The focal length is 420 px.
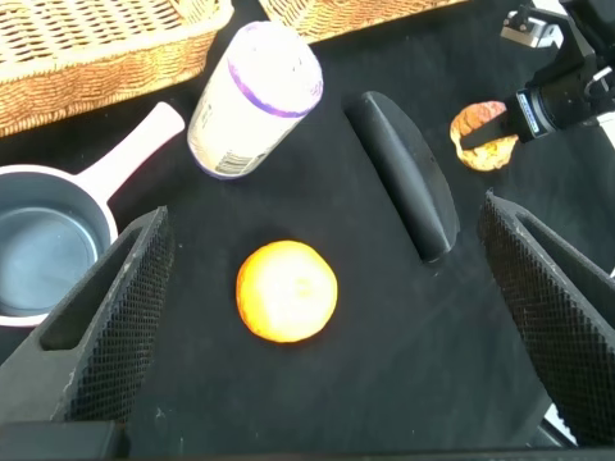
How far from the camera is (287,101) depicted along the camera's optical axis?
25.1cm

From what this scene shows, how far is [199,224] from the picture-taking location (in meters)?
0.31

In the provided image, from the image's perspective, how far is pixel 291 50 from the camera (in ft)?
0.84

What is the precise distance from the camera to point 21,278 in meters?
0.25

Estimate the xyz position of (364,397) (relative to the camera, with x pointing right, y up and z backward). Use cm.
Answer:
(4.6, -13.7, -34.0)

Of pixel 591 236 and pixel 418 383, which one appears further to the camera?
pixel 591 236

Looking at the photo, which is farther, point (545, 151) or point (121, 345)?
point (545, 151)

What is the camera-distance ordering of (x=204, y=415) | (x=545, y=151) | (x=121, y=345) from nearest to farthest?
(x=121, y=345)
(x=204, y=415)
(x=545, y=151)

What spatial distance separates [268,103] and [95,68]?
0.12 metres

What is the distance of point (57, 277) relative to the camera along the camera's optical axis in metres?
0.26

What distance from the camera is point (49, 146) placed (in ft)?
0.92

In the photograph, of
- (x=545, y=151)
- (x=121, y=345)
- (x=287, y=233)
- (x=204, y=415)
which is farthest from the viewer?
(x=545, y=151)

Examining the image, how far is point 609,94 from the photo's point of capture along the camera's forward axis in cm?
38.1

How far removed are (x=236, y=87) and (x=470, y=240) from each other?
322 mm

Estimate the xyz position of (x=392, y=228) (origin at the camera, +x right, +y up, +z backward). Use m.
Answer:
(0.082, 0.002, -0.405)

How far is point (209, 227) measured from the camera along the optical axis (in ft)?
1.03

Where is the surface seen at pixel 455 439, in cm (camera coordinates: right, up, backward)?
(13.3, -18.8, -37.6)

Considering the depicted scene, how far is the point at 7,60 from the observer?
0.897 feet

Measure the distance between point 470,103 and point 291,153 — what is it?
0.29 metres

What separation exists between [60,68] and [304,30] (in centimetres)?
24.2

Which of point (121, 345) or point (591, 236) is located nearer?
point (121, 345)

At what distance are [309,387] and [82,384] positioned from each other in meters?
0.27

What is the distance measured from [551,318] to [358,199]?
307 millimetres
